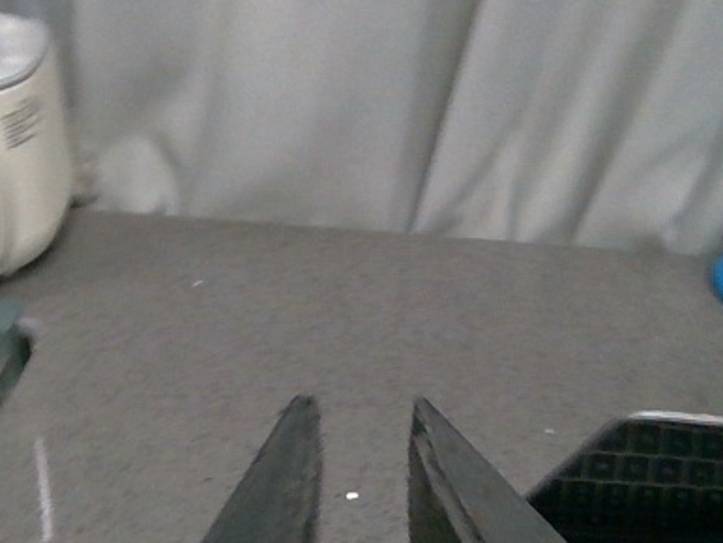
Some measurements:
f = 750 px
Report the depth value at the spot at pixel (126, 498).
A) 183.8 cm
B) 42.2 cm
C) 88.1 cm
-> B
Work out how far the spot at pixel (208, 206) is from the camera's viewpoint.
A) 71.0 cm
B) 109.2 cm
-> A
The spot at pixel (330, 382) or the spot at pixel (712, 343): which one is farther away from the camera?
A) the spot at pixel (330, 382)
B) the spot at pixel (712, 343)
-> B
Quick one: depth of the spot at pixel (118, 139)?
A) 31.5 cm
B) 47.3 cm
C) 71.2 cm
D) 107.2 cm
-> C
